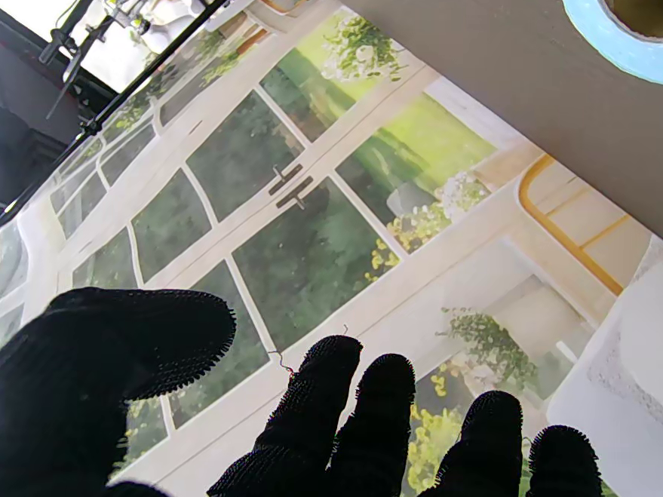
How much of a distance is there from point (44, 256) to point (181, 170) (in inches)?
16.73

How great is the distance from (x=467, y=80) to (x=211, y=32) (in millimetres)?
705

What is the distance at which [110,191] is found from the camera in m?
0.928

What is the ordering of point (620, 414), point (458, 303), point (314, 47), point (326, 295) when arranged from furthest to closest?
point (314, 47), point (326, 295), point (458, 303), point (620, 414)

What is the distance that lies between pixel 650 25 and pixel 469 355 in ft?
1.085

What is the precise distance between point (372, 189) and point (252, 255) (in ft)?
0.687

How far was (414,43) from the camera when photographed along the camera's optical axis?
0.640 m

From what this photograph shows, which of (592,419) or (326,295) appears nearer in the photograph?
(592,419)

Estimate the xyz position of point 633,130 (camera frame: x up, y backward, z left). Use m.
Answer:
(0.095, -0.340, -0.246)

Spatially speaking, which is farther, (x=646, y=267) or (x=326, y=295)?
(x=326, y=295)

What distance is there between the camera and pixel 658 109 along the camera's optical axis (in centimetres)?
29.8

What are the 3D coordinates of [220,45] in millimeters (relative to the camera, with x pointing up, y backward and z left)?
(459, -963, 252)

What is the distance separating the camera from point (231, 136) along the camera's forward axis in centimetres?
79.7

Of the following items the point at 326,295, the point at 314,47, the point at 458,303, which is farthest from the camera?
the point at 314,47

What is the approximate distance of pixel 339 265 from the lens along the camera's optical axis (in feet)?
1.818

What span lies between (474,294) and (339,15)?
0.620 m

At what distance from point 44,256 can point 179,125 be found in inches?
17.60

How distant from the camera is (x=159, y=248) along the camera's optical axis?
75.7 centimetres

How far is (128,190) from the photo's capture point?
893mm

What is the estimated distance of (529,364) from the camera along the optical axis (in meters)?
0.407

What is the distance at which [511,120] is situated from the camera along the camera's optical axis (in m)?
0.535

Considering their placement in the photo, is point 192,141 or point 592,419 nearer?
point 592,419

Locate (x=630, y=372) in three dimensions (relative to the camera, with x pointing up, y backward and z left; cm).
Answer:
(-11.6, -37.7, -28.0)
